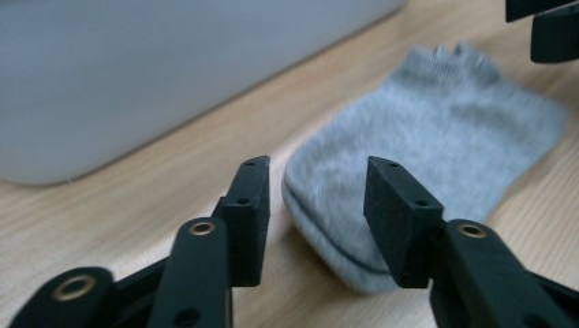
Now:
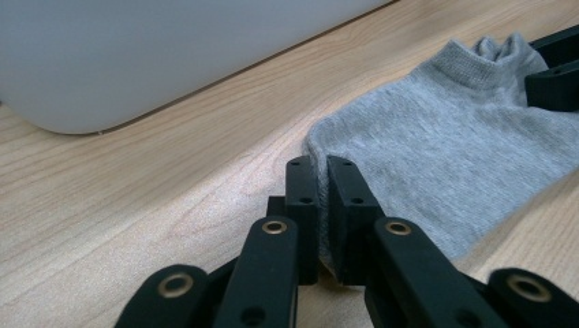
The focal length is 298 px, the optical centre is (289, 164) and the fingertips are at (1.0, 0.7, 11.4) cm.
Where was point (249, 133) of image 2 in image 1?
[223, 173]
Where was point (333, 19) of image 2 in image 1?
[311, 48]
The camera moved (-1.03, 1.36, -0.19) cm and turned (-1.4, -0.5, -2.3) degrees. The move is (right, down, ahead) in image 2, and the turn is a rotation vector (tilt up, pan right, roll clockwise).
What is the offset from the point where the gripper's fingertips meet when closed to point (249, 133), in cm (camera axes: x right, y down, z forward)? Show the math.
In image 1: (223, 173)
Lens distortion: small
Corrected for the turn = (223, 173) rotated by (1.4, 0.5, 2.3) degrees = (226, 163)
Shift in y = 163 - 133 = 30 px
Pixels from centre = 163 - 164 = -1 px
Depth = (focal length * move down - pixels from centre * move ahead) / shift = (298 * 1.36 - (-1) * (-0.19)) / 30 = (405.28 - 0.19) / 30 = 405.09 / 30 = 13.5 cm
Right of the camera = (x - centre x) * depth / focal length = (249 - 289) * 13.5 / 298 = -1.8 cm
Down from the camera = (y - centre y) * depth / focal length = (133 - 164) * 13.5 / 298 = -1.4 cm
Offset = (right, down, depth) - fingertips = (-1.8, -1.4, 13.5) - (1.0, 0.7, 11.4) = (-2.8, -2.1, 2.1) cm
Between the fingers? no
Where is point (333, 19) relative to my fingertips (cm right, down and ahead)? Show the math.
In image 1: (311, 48)
Lens distortion: small
Corrected for the turn = (311, 48) rotated by (1.4, 0.5, 2.3) degrees = (319, 40)
Shift in y = 40 - 19 = 21 px
Pixels from centre = 40 - 164 = -124 px
Depth = (focal length * move down - pixels from centre * move ahead) / shift = (298 * 1.36 - (-124) * (-0.19)) / 21 = (405.28 - 23.56) / 21 = 381.72 / 21 = 18.2 cm
Right of the camera = (x - centre x) * depth / focal length = (333 - 289) * 18.2 / 298 = 2.7 cm
Down from the camera = (y - centre y) * depth / focal length = (19 - 164) * 18.2 / 298 = -8.9 cm
Offset = (right, down, depth) - fingertips = (2.7, -8.9, 18.2) - (1.0, 0.7, 11.4) = (1.7, -9.6, 6.8) cm
Between the fingers? no
